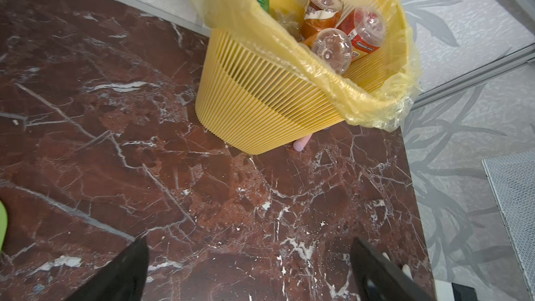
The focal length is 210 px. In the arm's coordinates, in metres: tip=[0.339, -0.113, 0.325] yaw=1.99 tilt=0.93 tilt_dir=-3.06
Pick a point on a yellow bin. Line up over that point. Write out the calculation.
Yellow bin: at (271, 94)
Going straight down, the gripper lands at: (173, 232)
Gap right in the picture ≈ 0.070 m
Gap up in the picture ≈ 0.148 m
Picture right, in the arm's axes = (cos(yaw), sin(yaw)) = (cos(1.99), sin(1.99)) = (-0.407, 0.913)
Picture up, in the arm's axes = (-sin(yaw), cos(yaw)) = (-0.913, -0.407)
Move = gap right × picture right + gap up × picture up = 0.070 × (-0.407, 0.913) + 0.148 × (-0.913, -0.407) = (-0.164, 0.004) m
Target = tip + move = (0.339, -0.113) + (-0.164, 0.004) = (0.175, -0.109) m
Length of the move = √((-0.164)² + 0.004²) = 0.164 m
Already lined up (within 0.02 m)? 0.164 ≥ 0.02, so no
